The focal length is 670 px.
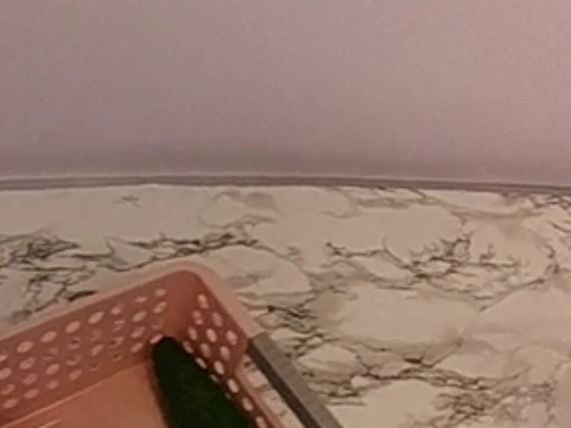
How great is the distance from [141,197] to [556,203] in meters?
0.458

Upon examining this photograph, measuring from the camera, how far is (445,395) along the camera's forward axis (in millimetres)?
484

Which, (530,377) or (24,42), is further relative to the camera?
(530,377)

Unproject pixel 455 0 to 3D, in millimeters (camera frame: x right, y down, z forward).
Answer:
(146, -186, 552)

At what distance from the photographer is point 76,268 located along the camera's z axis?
48.0cm

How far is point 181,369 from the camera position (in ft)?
1.289

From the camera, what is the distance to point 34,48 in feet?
1.541

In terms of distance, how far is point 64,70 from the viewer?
19.33 inches

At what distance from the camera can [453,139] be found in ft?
2.205

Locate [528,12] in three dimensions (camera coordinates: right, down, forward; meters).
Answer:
(0.225, -0.191, 0.581)

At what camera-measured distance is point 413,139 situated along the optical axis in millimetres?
658

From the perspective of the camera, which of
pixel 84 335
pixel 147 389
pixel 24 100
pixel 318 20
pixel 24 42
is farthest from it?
pixel 318 20

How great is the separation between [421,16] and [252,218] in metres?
0.227

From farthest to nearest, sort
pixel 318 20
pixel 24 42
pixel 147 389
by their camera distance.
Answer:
pixel 318 20 > pixel 24 42 > pixel 147 389

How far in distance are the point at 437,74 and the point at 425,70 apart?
14 mm

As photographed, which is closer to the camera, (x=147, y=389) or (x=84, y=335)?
(x=84, y=335)

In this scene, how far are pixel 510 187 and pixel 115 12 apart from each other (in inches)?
19.07

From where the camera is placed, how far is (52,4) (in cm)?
45.1

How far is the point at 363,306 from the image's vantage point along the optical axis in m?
0.527

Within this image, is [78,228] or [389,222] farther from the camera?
[389,222]

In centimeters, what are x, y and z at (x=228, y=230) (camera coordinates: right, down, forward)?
(-4.6, 1.4, 54.9)

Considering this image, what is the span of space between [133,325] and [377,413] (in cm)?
18.3

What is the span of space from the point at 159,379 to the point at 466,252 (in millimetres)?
335
